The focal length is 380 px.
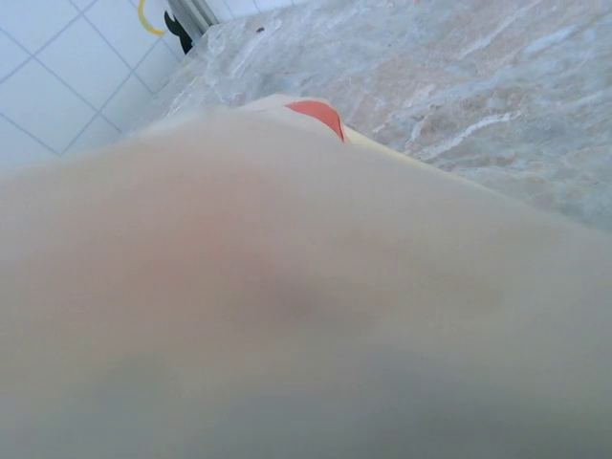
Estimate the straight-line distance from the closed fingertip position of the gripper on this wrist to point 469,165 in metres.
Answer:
0.18

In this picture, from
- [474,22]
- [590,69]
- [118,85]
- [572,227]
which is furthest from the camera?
[118,85]

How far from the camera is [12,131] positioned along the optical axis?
0.48 m

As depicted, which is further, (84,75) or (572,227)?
(84,75)

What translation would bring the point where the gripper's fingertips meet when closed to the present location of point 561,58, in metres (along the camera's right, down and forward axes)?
(0.166, -0.149, 0.151)

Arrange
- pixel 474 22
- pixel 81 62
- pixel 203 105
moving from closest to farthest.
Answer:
pixel 474 22 → pixel 203 105 → pixel 81 62

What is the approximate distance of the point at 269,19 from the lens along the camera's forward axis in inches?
20.03

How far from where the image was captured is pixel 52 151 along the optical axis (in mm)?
518

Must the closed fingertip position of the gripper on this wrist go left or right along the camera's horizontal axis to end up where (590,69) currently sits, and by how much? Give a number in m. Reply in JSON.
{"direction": "right", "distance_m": 0.173}

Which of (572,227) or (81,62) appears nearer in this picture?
(572,227)

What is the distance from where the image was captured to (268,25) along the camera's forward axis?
1.640 feet

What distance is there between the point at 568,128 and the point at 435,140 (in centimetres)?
7.6

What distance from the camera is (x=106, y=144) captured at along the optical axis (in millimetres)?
572

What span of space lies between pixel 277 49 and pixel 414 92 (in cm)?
22.2

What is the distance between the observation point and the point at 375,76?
32.8 centimetres

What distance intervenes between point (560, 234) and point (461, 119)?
4.30 inches

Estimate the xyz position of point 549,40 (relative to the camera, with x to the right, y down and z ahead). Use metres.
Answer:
(0.168, -0.133, 0.259)

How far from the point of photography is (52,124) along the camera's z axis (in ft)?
1.68

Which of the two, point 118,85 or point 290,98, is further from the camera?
point 118,85

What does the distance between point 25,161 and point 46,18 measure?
0.619 feet

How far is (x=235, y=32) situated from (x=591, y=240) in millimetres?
522

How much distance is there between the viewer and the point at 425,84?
0.29 metres

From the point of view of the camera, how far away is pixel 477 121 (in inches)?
9.80

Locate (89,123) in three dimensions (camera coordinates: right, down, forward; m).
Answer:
(-0.326, -0.157, 0.548)

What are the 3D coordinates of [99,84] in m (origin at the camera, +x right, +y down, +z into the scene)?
(-0.312, -0.216, 0.550)

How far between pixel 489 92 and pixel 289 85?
0.20m
